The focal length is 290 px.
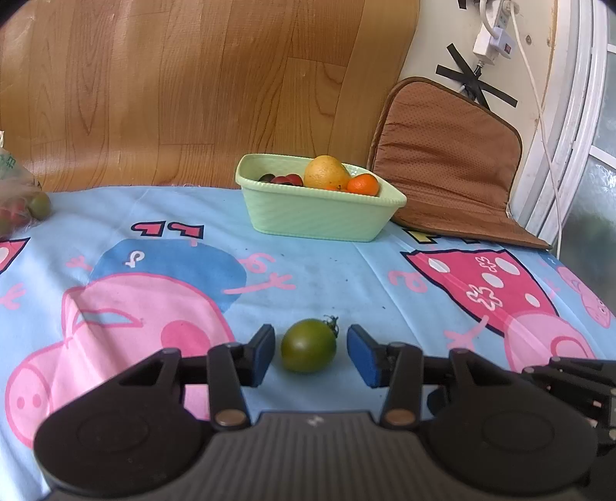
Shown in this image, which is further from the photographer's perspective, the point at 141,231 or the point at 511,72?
the point at 511,72

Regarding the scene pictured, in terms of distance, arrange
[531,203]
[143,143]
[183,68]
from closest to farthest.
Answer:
[183,68]
[143,143]
[531,203]

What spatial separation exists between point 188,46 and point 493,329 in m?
0.478

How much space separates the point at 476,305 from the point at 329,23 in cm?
39.0

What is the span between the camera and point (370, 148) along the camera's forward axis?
0.433 m

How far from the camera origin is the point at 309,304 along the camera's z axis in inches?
7.76

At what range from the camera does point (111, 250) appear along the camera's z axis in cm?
20.1

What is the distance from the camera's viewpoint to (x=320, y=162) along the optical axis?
1.105 ft

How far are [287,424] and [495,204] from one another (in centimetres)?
63.1

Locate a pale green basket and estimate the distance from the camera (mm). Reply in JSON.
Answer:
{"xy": [308, 220], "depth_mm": 261}

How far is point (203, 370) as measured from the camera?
0.087 m

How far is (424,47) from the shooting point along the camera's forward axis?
1.125ft

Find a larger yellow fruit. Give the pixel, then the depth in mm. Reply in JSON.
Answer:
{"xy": [325, 175], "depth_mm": 333}

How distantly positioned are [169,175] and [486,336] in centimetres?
43.1

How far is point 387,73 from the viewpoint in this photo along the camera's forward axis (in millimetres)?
358

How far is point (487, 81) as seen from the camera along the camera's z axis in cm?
38.9

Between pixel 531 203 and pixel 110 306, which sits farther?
pixel 531 203

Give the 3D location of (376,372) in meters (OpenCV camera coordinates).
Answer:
(0.023, 0.039, 0.098)

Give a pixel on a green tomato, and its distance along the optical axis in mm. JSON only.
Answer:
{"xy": [308, 345], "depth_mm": 132}

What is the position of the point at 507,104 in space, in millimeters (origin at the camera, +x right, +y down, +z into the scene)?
(401, -333, 426)
